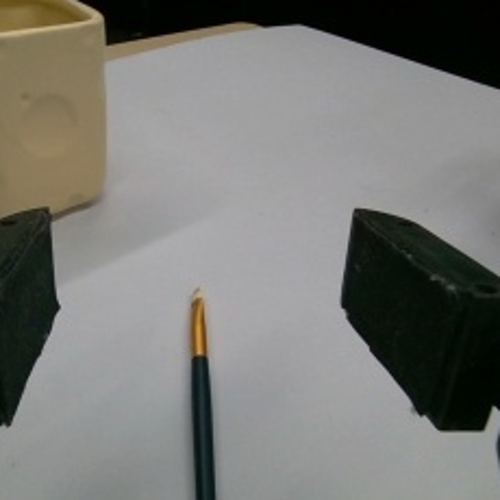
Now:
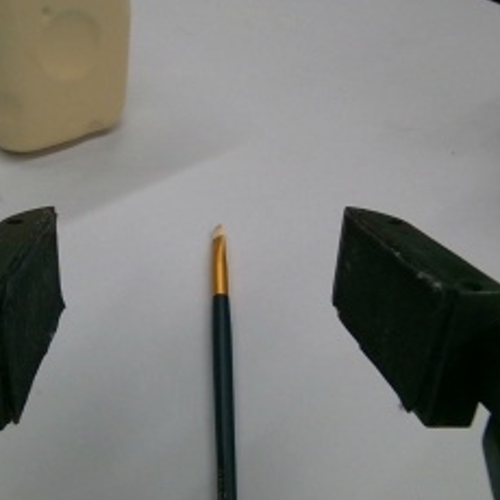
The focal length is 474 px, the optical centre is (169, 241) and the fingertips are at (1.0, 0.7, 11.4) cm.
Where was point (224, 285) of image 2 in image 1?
[203, 347]
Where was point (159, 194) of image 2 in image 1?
[139, 261]
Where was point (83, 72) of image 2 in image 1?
[63, 150]
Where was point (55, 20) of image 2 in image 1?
[34, 104]
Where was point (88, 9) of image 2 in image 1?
[65, 94]
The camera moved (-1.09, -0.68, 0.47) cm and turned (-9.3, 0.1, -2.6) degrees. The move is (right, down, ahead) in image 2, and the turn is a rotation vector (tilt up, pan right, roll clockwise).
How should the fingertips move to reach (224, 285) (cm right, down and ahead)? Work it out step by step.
Same point in image 1: (203, 347)
Lens distortion: small
With the camera's turn undone = (203, 347) rotated by (9.3, -0.1, 2.6) degrees = (198, 270)
Parallax in x = 198 − 224 = -26 px
Pixels from centre = 198 − 169 = 29 px
Depth = (focal length × move right − pixels from centre × move ahead) / parallax = (474 × (-1.09) − 29 × 0.47) / (-26) = (-516.66 − 13.63) / (-26) = -530.29 / (-26) = 20.4 cm
Right of the camera = (x − centre x) × depth / focal length = (224 − 169) × 20.4 / 474 = 2.4 cm
Down from the camera = (y − centre y) × depth / focal length = (285 − 241) × 20.4 / 474 = 1.9 cm
Offset = (right, down, depth) − fingertips = (2.4, 1.9, 20.4) − (1.0, 0.7, 11.4) = (1.4, 1.2, 9.0) cm
Would the fingertips close on that exact spot? no
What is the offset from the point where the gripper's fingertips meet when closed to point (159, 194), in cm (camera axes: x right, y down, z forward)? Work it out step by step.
Same point in image 1: (139, 261)
Lens distortion: small
With the camera's turn undone = (139, 261) rotated by (9.3, -0.1, 2.6) degrees = (139, 182)
Parallax in x = 139 − 159 = -20 px
Pixels from centre = 139 − 169 = -30 px
Depth = (focal length × move right − pixels from centre × move ahead) / parallax = (474 × (-1.09) − (-30) × 0.47) / (-20) = (-516.66 − (-14.1)) / (-20) = -502.56 / (-20) = 25.1 cm
Right of the camera = (x − centre x) × depth / focal length = (159 − 169) × 25.1 / 474 = -0.5 cm
Down from the camera = (y − centre y) × depth / focal length = (194 − 241) × 25.1 / 474 = -2.5 cm
Offset = (right, down, depth) − fingertips = (-0.5, -2.5, 25.1) − (1.0, 0.7, 11.4) = (-1.5, -3.2, 13.7) cm
Would the fingertips close on that exact spot? no
